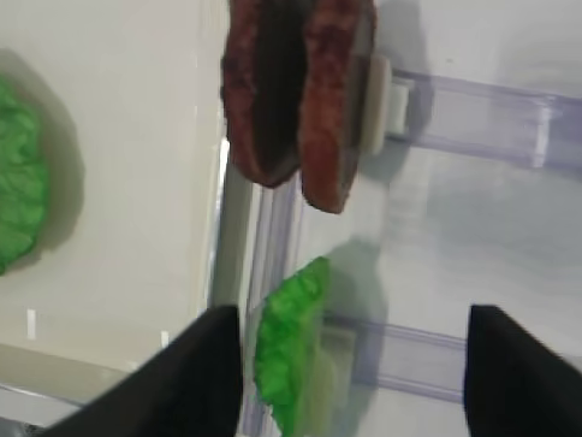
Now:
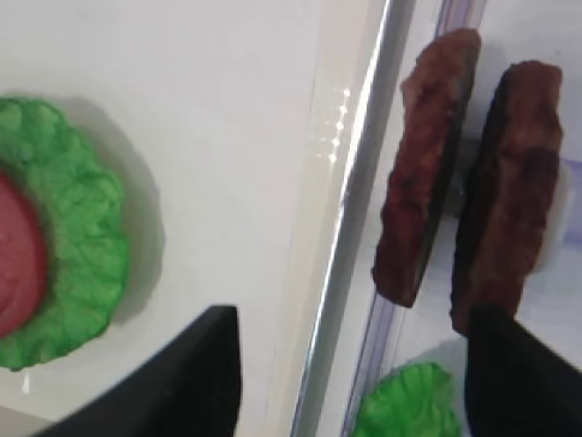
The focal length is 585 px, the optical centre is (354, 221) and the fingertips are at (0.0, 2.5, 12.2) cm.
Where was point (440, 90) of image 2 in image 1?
out of view
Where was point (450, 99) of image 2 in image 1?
out of view
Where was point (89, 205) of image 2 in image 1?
[11, 137]
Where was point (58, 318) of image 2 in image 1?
out of view
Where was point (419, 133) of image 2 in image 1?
[236, 20]
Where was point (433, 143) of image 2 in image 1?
[246, 27]
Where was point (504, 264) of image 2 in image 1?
[317, 124]
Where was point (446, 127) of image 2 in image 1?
[257, 12]
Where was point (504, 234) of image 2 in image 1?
[313, 98]
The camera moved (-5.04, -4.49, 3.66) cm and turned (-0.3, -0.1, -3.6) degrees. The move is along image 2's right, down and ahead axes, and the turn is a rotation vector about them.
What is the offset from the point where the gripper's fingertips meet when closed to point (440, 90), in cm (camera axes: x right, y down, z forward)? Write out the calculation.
In image 1: out of view, so can't triangulate
Depth ≈ 15.5 cm
Right of the camera = (x − centre x) × depth ÷ focal length = (440 − 354) × 15.5 ÷ 585 = 2.3 cm
Down from the camera = (y − centre y) × depth ÷ focal length = (90 − 221) × 15.5 ÷ 585 = -3.5 cm
Offset = (right, down, depth) − fingertips = (2.3, -3.5, 15.5) − (0.0, 2.5, 12.2) = (2.3, -6.0, 3.3) cm
Would the fingertips close on that exact spot? no
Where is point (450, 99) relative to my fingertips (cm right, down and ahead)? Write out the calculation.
In image 1: out of view, so can't triangulate
Depth ≈ 15.4 cm
Right of the camera = (x − centre x) × depth ÷ focal length = (450 − 354) × 15.4 ÷ 585 = 2.5 cm
Down from the camera = (y − centre y) × depth ÷ focal length = (99 − 221) × 15.4 ÷ 585 = -3.2 cm
Offset = (right, down, depth) − fingertips = (2.5, -3.2, 15.4) − (0.0, 2.5, 12.2) = (2.5, -5.7, 3.2) cm
Would the fingertips close on that exact spot? no
